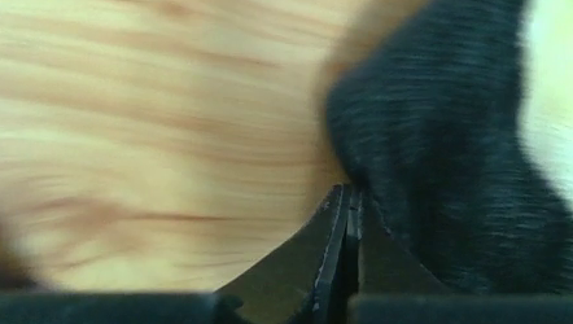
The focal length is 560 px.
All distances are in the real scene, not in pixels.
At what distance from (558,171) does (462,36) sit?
0.05 m

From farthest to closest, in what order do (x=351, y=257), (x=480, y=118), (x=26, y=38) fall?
(x=480, y=118) > (x=26, y=38) > (x=351, y=257)

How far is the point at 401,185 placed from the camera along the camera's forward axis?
143mm

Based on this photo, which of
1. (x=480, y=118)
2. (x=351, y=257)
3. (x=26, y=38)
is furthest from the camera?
(x=480, y=118)

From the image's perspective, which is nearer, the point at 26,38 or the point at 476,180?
the point at 26,38

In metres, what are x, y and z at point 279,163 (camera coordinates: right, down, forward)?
(-0.001, 0.000, 0.144)

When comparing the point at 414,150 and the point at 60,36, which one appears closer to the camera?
the point at 60,36

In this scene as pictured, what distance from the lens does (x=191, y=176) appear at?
138 millimetres

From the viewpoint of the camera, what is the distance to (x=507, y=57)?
0.444 ft

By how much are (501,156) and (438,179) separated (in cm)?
1.7

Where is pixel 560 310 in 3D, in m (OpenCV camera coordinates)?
(0.016, 0.009, 0.031)

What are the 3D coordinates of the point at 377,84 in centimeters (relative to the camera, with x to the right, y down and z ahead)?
(2.3, -1.9, 13.7)

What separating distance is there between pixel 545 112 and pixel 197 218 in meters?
0.09

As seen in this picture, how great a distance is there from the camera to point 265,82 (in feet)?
0.45

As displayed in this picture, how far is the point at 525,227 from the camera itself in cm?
14.3

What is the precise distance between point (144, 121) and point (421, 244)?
7.6 cm

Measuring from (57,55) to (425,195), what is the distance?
9.1cm

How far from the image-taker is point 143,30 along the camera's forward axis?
0.12 meters

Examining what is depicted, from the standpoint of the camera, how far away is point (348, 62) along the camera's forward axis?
0.464ft

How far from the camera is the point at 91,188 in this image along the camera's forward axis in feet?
0.43

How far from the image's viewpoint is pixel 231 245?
148mm

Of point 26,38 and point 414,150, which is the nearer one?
point 26,38

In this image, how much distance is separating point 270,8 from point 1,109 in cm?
6.0
